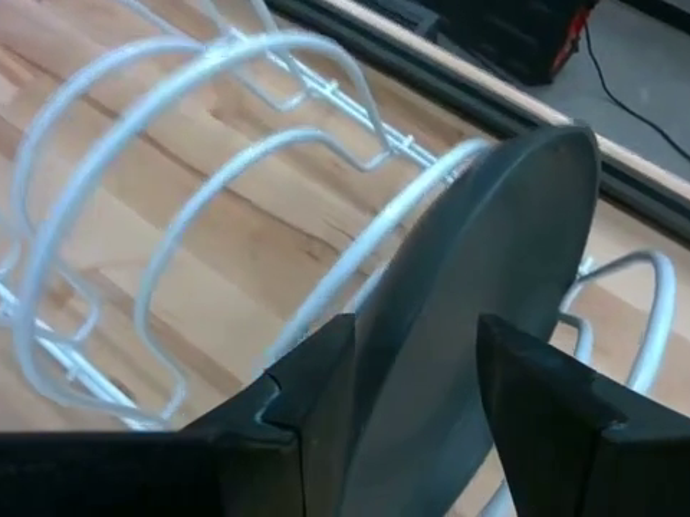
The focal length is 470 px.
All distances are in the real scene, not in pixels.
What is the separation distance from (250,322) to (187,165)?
123 mm

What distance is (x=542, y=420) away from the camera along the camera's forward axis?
0.07 m

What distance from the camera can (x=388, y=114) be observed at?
0.33 m

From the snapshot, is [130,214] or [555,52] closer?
[130,214]

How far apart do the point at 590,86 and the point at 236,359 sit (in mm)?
1289

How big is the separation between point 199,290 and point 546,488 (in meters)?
0.28

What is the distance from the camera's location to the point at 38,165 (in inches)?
14.07

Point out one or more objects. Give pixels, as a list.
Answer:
- dark blue-grey dish (489, 259)

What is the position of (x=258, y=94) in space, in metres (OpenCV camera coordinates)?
(-0.063, -0.121, 0.350)

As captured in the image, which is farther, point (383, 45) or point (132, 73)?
point (132, 73)

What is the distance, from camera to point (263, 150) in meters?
0.34

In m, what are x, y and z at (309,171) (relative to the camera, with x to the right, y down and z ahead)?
(-0.024, -0.060, 0.328)

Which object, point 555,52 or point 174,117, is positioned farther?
point 555,52

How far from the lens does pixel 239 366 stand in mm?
297

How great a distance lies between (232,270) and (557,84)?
1.22m

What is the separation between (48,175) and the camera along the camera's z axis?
35.4 cm

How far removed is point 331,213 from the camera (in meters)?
0.32

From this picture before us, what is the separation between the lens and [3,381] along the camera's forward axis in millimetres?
315
